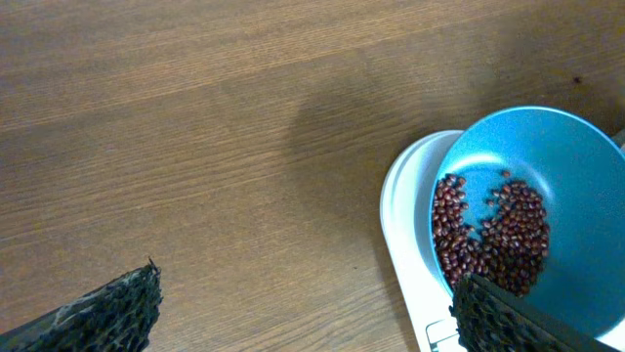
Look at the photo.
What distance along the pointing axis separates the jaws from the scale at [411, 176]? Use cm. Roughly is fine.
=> It's 18 centimeters.
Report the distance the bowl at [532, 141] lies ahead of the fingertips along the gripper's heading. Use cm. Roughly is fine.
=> 18 centimeters forward.
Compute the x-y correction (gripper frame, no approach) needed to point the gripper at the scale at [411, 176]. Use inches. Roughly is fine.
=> The gripper should go 3 inches to the right and 2 inches down.
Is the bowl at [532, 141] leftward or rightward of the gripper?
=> Right!
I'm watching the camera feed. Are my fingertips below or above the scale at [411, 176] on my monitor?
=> The fingertips appear below the scale at [411, 176] in the frame.
